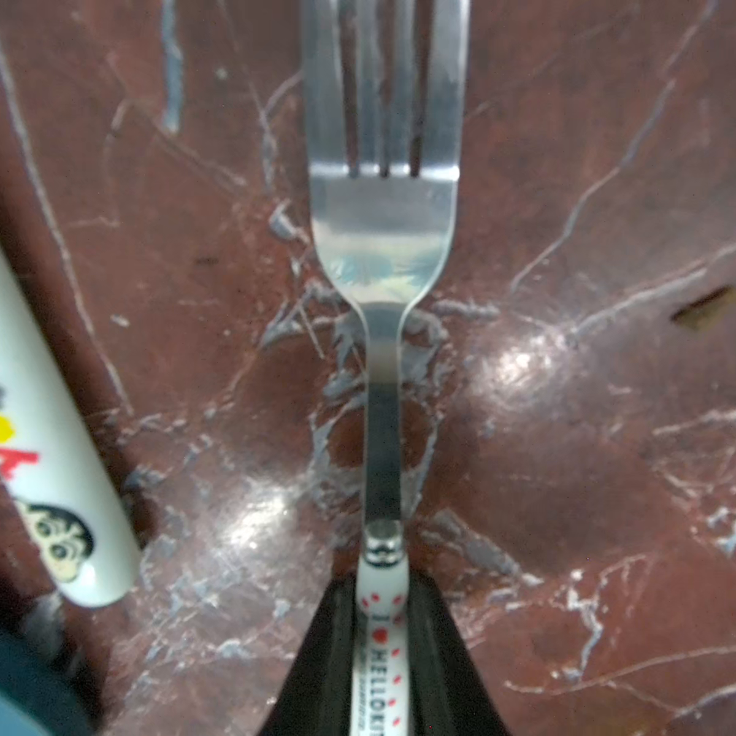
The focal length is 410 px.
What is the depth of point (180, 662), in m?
0.103
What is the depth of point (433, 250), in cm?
6.8
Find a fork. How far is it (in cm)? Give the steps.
Location: (384, 197)
Edge pixels: (385, 102), (385, 620)
Apparent size = 620 - 102 = 518 px
Actual size ≈ 8.7 cm
Depth = focal length × actual size / apparent size = 410 × 8.7 / 518 = 6.9 cm
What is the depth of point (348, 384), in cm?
7.9
